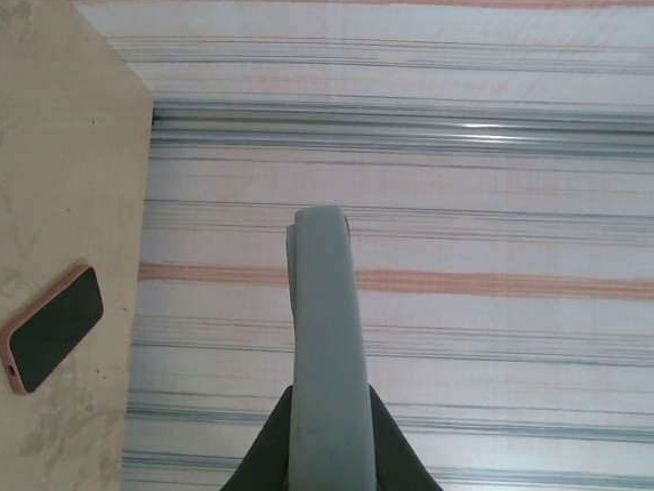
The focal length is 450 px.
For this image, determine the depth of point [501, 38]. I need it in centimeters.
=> That's 51.5 cm.
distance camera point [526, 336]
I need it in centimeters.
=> Estimated at 71.2 cm.
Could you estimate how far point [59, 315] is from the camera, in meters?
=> Depth: 0.456 m.
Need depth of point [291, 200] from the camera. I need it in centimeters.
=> Close to 74.0 cm.
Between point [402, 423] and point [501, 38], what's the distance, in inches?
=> roughly 21.9 in
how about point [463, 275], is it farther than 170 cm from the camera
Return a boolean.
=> false
